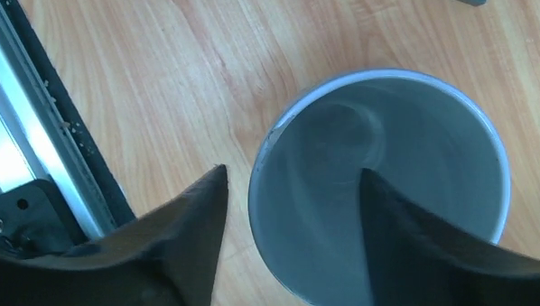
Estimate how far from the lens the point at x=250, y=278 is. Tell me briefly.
Close to 24.0 cm.
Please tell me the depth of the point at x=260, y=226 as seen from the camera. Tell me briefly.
I'd estimate 12.2 cm.
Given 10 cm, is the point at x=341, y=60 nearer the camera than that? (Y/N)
N
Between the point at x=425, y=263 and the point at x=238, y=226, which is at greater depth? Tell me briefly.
The point at x=238, y=226 is further.
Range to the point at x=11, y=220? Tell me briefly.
That's 23.2 cm.
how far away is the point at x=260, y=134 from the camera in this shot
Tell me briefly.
That's 22.1 cm.
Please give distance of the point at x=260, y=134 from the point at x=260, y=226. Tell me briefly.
The distance is about 10.4 cm.
